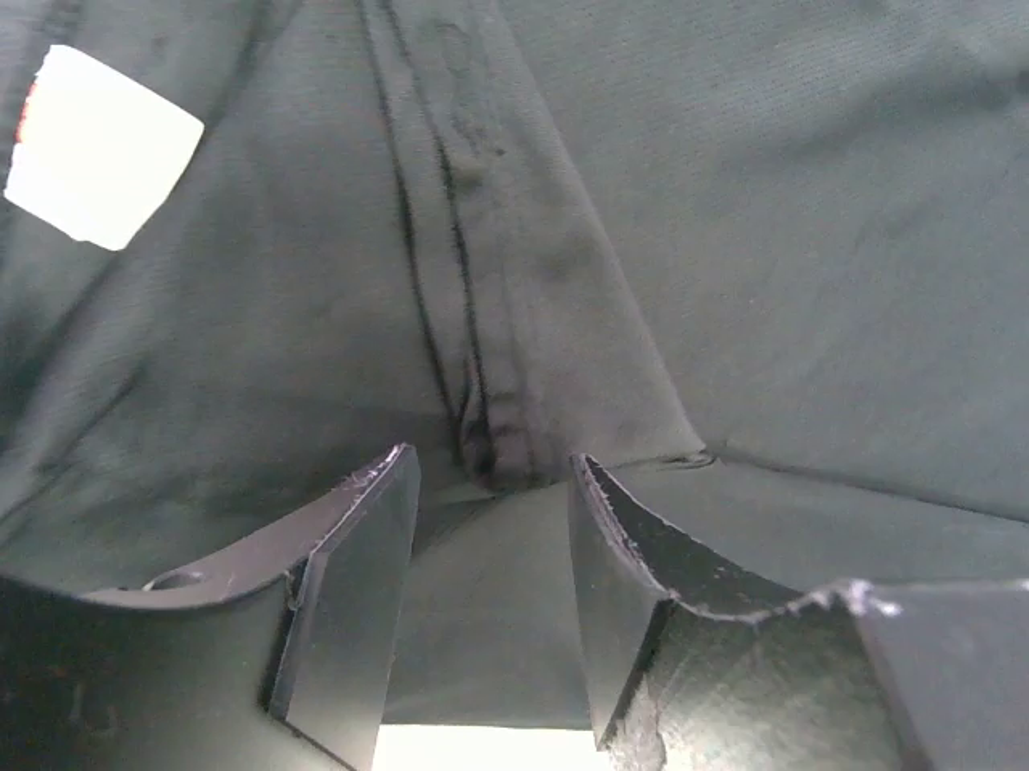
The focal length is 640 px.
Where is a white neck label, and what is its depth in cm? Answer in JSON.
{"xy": [98, 150], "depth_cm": 11.8}
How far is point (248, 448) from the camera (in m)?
0.14
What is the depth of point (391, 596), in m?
0.12
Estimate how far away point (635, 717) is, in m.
0.07
